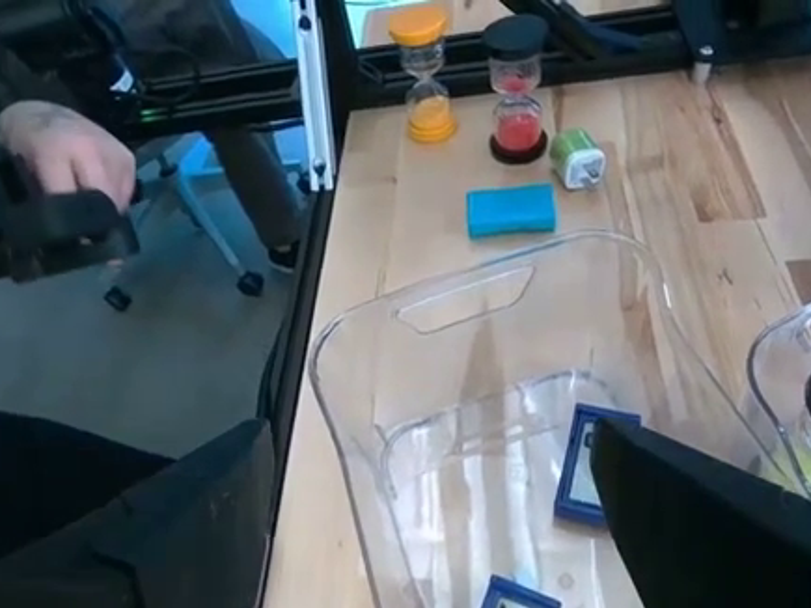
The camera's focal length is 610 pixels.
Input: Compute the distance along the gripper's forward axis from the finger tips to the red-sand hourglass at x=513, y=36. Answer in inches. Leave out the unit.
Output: 14.6
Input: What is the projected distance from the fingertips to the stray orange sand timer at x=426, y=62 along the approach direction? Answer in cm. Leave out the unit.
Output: 42.4
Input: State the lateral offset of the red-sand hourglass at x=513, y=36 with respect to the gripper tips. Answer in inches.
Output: right 3.1
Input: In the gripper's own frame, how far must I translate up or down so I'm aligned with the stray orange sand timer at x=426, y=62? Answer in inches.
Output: up 3.6
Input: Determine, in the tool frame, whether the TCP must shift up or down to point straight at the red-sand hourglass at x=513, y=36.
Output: up
